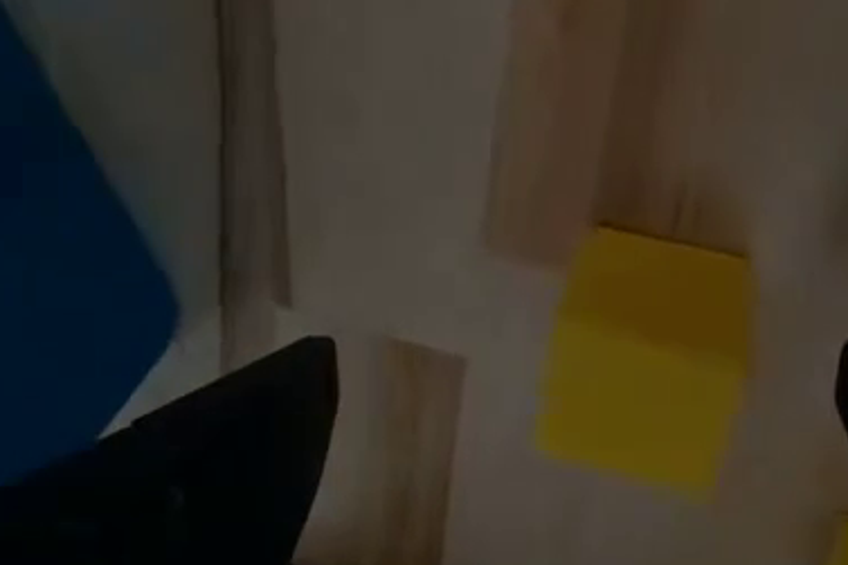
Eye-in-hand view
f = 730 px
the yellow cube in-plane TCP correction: 8 mm to the right, 4 mm up
